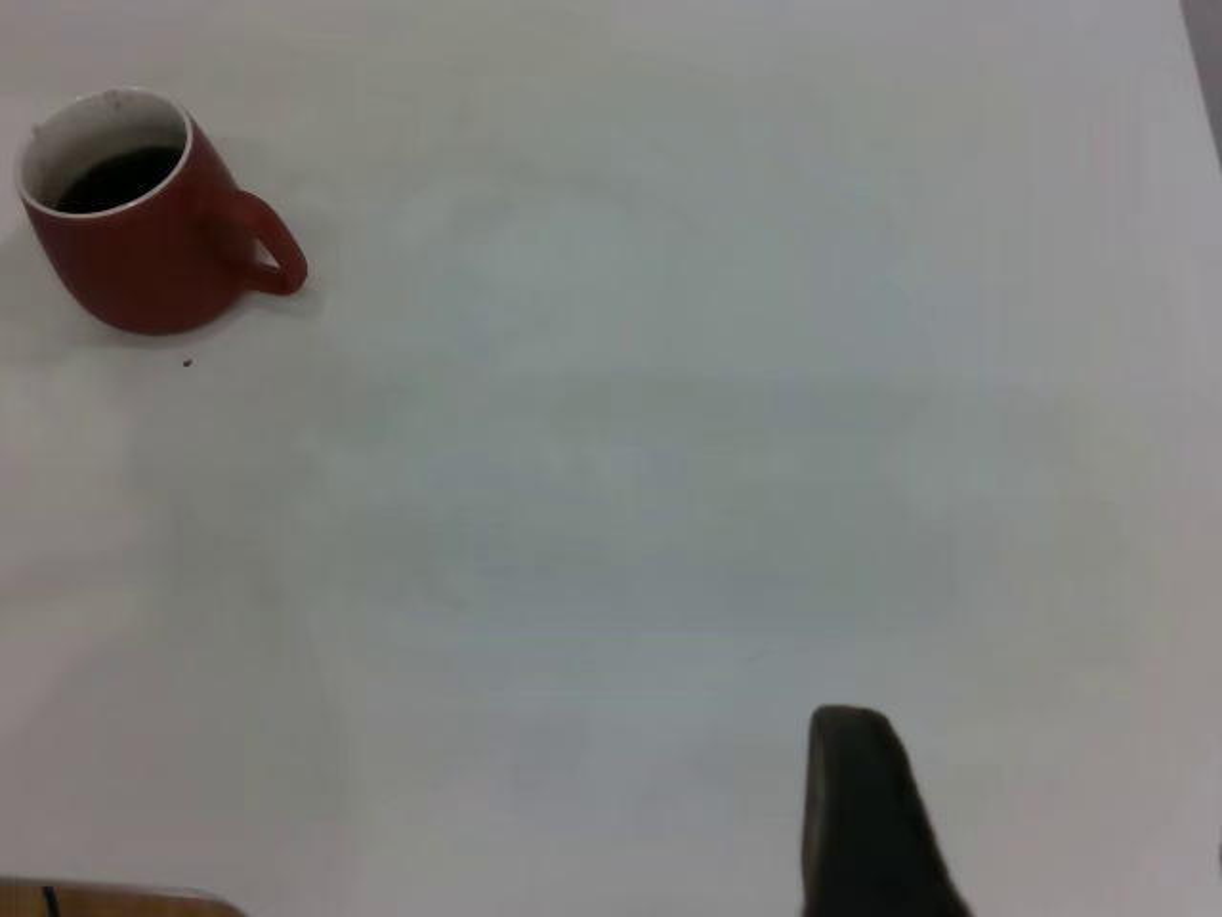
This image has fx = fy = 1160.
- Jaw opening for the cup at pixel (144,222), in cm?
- My estimate is 9.3 centimeters.
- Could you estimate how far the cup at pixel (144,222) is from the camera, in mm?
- Its depth is about 515 millimeters.
